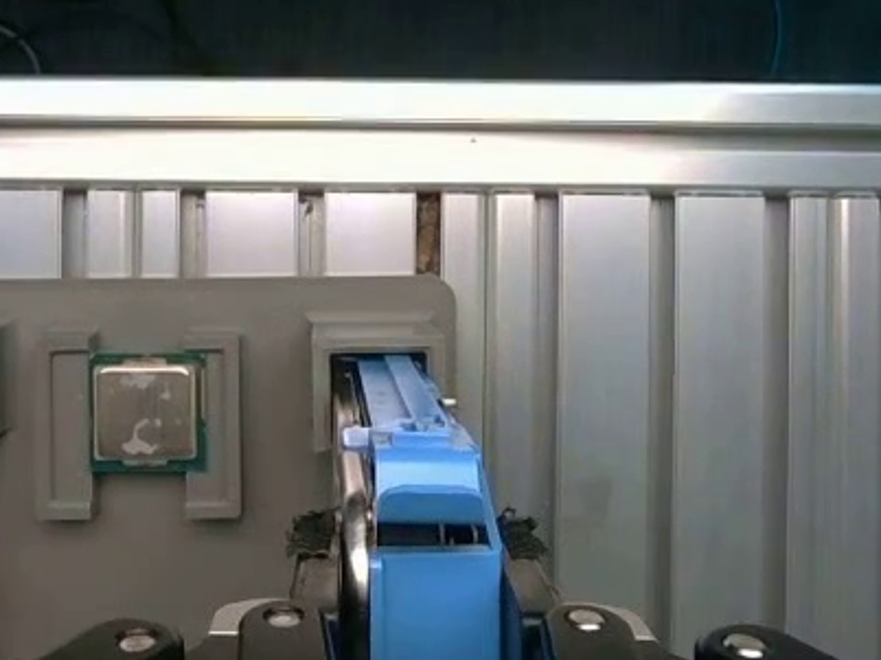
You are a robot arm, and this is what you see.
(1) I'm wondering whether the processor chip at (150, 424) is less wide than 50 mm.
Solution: yes
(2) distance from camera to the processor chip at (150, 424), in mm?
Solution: 270
